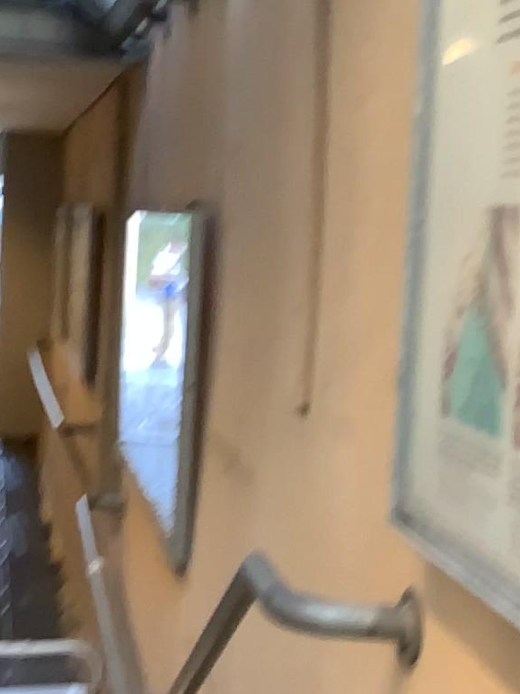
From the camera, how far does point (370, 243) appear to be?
6.51ft

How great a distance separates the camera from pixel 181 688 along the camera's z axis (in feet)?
7.94

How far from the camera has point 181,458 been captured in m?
3.56

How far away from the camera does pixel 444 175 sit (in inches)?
58.8

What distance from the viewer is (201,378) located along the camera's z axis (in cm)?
342

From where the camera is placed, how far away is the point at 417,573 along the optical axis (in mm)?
1705

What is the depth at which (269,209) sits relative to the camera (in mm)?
2773

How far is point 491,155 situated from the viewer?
1.37 meters

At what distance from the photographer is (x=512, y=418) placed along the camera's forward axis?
1.29 metres
